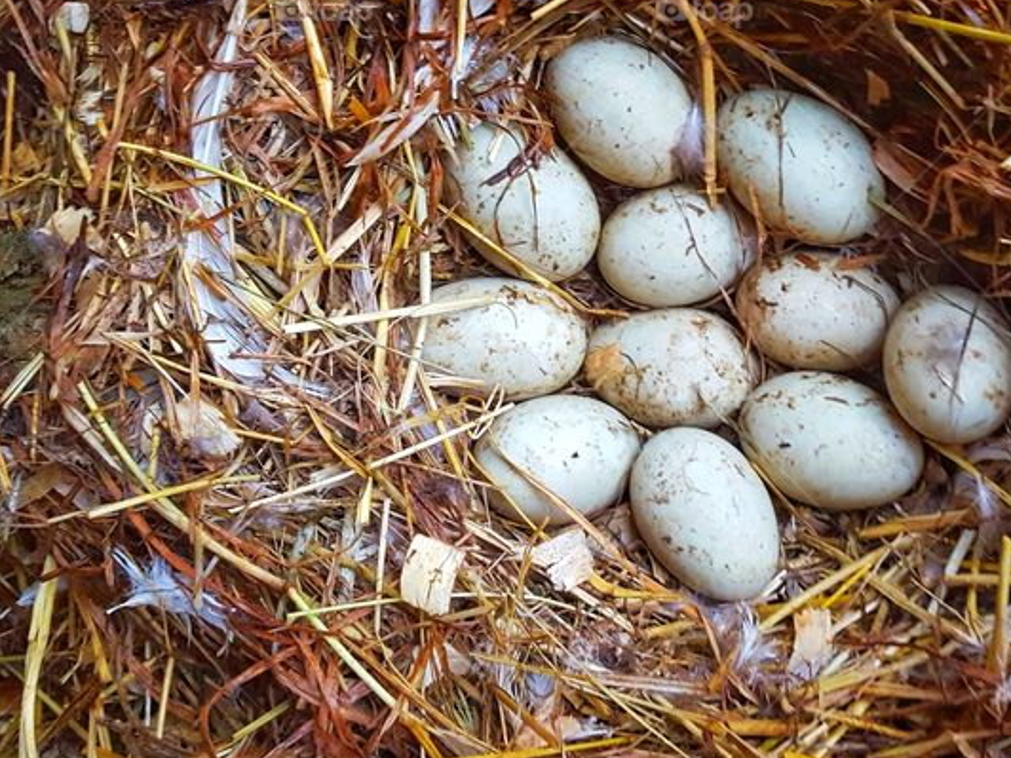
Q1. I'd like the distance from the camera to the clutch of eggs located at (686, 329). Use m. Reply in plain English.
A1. Measured from the camera, the clutch of eggs located at (686, 329) is 0.468 m away.

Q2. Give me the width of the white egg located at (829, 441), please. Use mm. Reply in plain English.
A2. Measured across, the white egg located at (829, 441) comes to 44 mm.

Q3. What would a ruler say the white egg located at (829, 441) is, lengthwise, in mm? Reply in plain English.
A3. The maximum extent of the white egg located at (829, 441) is roughly 63 mm.

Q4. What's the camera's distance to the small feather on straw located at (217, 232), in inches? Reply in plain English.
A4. The small feather on straw located at (217, 232) lies at roughly 16.6 in from the camera.

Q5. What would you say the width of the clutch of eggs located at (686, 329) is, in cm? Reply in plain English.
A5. The real-world width of the clutch of eggs located at (686, 329) is close to 20.0 cm.

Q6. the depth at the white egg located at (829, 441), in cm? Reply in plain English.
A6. The white egg located at (829, 441) lies at roughly 44.9 cm from the camera.

